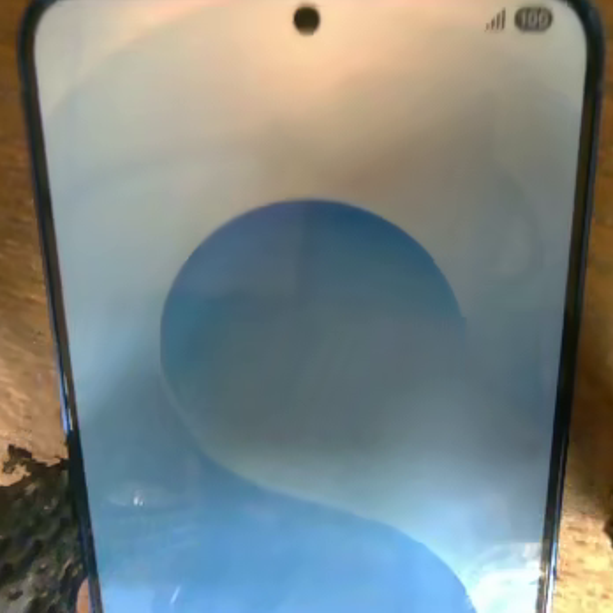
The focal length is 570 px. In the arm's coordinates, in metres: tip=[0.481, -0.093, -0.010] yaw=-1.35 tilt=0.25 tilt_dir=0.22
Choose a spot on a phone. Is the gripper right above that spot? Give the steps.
Phone: pixel (309, 296)
Where the gripper would land: (365, 499)
Error right in the image ~ -0.008 m
Error up in the image ~ 0.036 m
Image right, in the arm's axes = (cos(yaw), sin(yaw)) = (cos(-1.35), sin(-1.35)) = (0.219, -0.976)
Image up, in the arm's axes = (-sin(yaw), cos(yaw)) = (0.976, 0.219)
Move = error right * image right + error up * image up = -0.008 * (0.219, -0.976) + 0.036 * (0.976, 0.219) = (0.033, 0.016) m
Goal = tip + move = (0.481, -0.093) + (0.033, 0.016) = (0.514, -0.077) m
Length of the move = sqrt(0.033**2 + 0.016**2) = 0.037 m
Lined up (within 0.02 m)? 0.037 >= 0.02, so no
